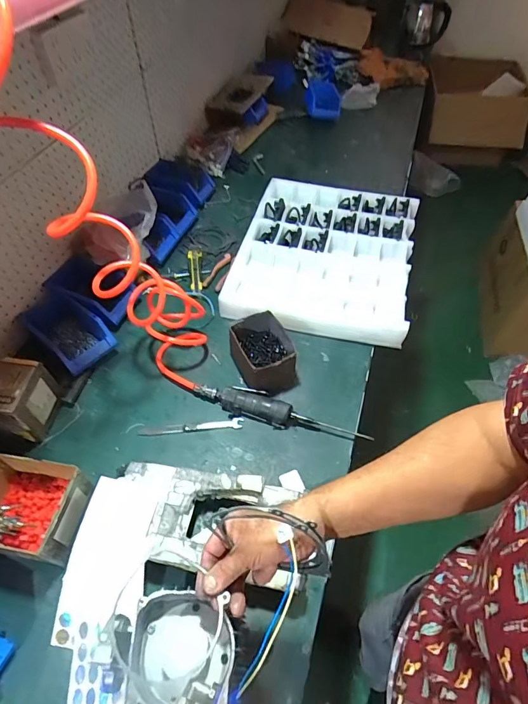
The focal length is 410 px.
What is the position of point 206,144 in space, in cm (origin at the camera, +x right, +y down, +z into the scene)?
(-18.0, -65.1, 127.1)

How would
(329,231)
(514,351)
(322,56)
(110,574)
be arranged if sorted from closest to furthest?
(110,574), (329,231), (322,56), (514,351)

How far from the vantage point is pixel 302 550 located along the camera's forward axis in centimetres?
44.6

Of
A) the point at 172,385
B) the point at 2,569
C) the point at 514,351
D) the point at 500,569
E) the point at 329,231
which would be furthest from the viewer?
the point at 514,351

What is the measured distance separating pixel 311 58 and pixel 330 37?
4.30 inches

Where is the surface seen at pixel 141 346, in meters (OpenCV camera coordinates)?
(-0.280, -0.012, 0.924)

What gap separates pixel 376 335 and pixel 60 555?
0.73 meters

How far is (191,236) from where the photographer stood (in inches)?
43.78

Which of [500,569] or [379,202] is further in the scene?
[379,202]

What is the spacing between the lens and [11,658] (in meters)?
0.58

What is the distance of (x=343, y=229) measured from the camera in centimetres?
109.9

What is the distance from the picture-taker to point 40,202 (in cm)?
83.1

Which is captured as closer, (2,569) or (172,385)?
(2,569)

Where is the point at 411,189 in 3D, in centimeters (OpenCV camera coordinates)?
(86.2, -94.7, 236.8)

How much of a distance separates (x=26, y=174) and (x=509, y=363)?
189.9cm

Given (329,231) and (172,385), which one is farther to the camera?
(329,231)

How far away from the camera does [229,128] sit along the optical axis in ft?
4.30

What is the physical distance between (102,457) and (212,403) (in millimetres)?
231

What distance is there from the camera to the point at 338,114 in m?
1.54

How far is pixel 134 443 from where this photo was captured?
778mm

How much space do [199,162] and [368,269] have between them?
0.62m

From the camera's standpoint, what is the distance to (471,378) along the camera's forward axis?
6.046 ft

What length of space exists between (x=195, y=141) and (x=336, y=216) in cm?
53.7
